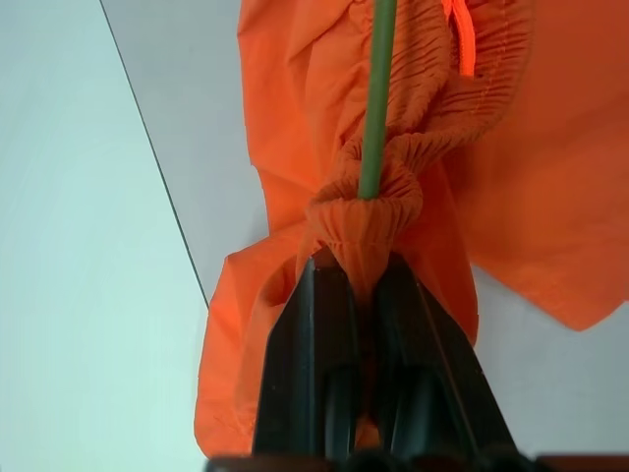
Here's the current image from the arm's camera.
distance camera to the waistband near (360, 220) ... 6.8 cm.
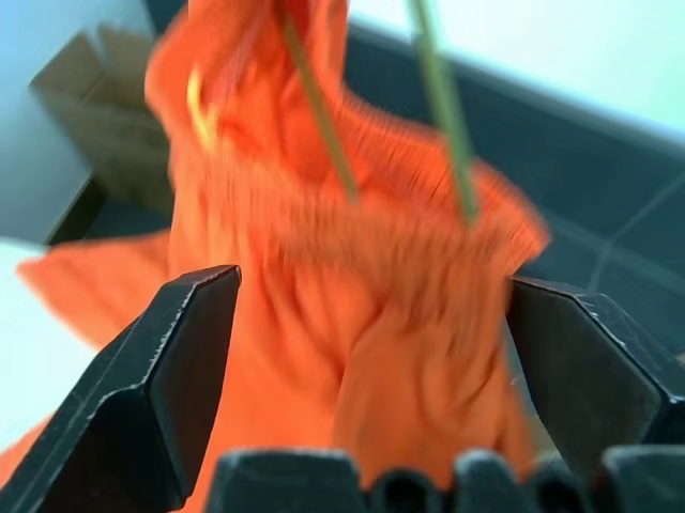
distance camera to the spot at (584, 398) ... 7.1 cm.
